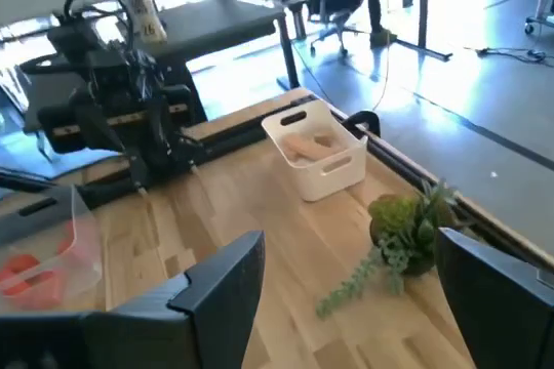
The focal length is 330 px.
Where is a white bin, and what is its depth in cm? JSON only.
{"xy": [325, 175], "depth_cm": 54.2}
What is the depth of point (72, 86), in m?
1.009
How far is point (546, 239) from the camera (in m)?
1.480
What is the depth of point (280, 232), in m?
0.531
